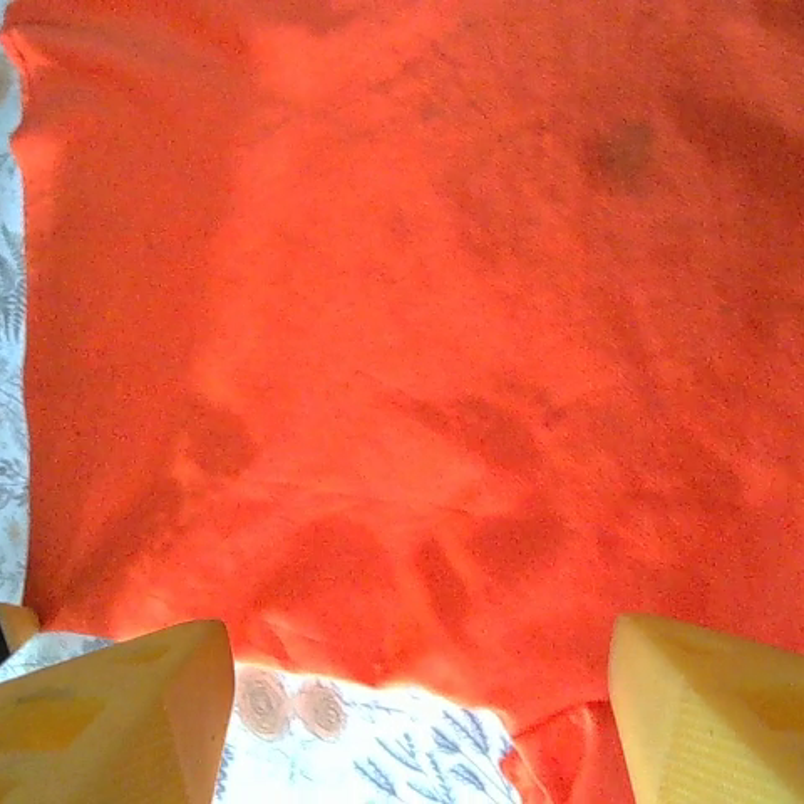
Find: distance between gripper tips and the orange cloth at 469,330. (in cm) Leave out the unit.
19
